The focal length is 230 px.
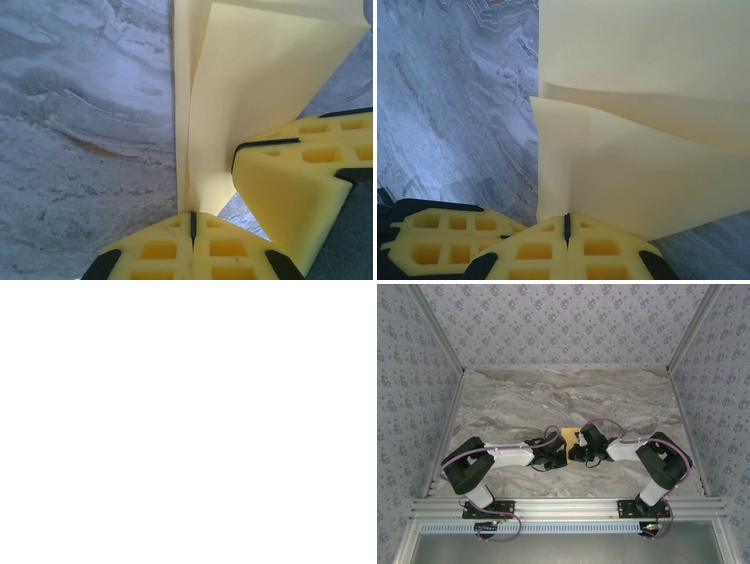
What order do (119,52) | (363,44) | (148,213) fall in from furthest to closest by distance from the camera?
(363,44) > (148,213) > (119,52)

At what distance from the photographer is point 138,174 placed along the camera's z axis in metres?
0.077

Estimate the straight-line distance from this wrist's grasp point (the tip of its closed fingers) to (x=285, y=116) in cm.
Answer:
6.0

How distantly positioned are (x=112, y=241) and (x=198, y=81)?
0.062m

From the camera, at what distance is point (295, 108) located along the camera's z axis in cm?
9.9

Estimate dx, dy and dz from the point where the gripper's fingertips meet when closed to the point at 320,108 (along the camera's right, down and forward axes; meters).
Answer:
(0.064, -0.051, 0.019)

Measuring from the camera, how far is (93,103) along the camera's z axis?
0.064 metres

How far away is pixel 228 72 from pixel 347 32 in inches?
2.68

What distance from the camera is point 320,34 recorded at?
3.71 inches

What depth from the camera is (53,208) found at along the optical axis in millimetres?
67

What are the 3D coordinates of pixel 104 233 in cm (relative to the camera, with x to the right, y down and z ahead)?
(-2.9, 3.2, 7.7)

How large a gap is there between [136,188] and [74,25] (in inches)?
2.00

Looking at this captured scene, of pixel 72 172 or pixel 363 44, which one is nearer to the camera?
pixel 72 172

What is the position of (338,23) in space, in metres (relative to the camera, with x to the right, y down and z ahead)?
(0.065, -0.051, 0.099)

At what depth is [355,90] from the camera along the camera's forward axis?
12.1cm

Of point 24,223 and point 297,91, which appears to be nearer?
point 24,223

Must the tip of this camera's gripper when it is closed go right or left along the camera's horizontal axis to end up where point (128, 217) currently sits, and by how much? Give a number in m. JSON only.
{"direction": "left", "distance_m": 0.022}

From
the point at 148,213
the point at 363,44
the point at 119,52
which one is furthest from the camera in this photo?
the point at 363,44

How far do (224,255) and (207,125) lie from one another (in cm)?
4.3

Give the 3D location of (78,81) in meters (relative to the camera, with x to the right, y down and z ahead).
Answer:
(-0.030, -0.016, 0.060)

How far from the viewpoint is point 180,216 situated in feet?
0.279

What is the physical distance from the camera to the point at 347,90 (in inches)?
4.65

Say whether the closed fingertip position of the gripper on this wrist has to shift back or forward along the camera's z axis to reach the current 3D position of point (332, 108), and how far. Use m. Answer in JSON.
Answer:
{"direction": "forward", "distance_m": 0.024}

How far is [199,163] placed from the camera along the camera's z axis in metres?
0.085

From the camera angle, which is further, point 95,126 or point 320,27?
point 320,27

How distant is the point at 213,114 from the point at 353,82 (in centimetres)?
8.9
